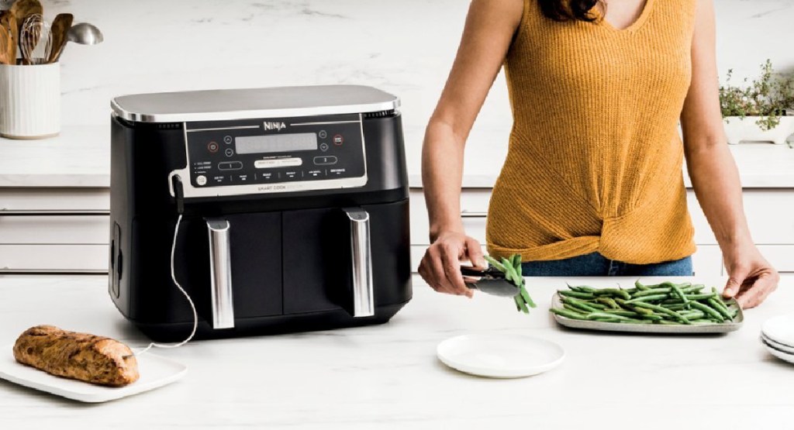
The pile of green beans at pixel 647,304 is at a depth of 2.12 m.
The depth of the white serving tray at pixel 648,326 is 2.09 m.
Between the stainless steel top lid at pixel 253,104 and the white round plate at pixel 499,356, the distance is 0.50 m.
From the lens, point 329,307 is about 2.12 m away.
